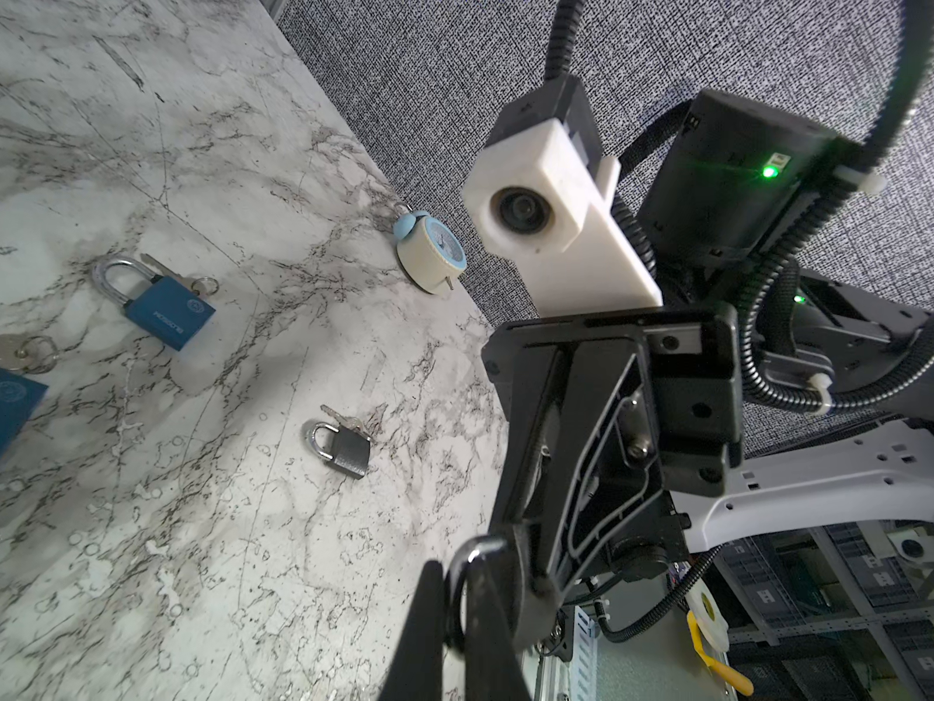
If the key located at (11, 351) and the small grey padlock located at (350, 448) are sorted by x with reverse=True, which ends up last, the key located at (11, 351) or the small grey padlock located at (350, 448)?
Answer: The key.
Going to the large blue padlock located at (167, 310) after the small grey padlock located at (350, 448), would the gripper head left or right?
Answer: Left.
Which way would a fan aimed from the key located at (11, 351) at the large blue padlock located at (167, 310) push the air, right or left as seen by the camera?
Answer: Right.
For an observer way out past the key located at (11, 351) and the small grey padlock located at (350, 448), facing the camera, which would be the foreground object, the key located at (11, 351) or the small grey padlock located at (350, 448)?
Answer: The small grey padlock.
